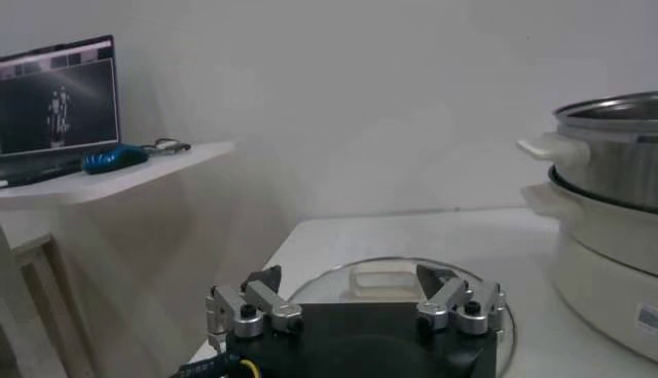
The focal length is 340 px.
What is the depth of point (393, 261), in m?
0.548
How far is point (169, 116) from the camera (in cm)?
80.5
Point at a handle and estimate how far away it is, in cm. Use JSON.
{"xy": [556, 149], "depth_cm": 32.3}
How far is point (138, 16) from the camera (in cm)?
75.1
